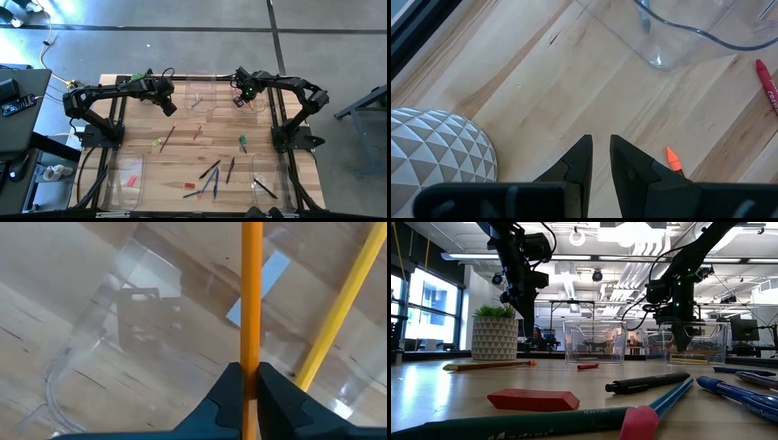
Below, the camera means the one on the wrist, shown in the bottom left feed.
From the camera's point of view, is the point at (335, 423) or the yellow pencil at (355, 283) farther away?
yellow pencil at (355, 283)
Is it more than 8 cm from the camera to the point at (18, 407)?
yes
Say the depth of the point at (17, 333). (Unit: centimetres) Leave out the unit.
14.7
In this picture, how far from the camera is the point at (128, 320), in centimetres? Leave out the unit.
14.2
Distance from camera to the point at (175, 374): does it exceed 30 cm?
no
What distance separates the point at (112, 334) from the point at (17, 333), in centimetres? Leave out the unit.
4.7
Tell me the distance between the point at (335, 423) and the yellow pencil at (355, 283). (Unit: centimetres) Leave out the unit.
9.3
At what distance from the camera does the point at (95, 298) appear, in centimetres? Leave out the unit.
14.0
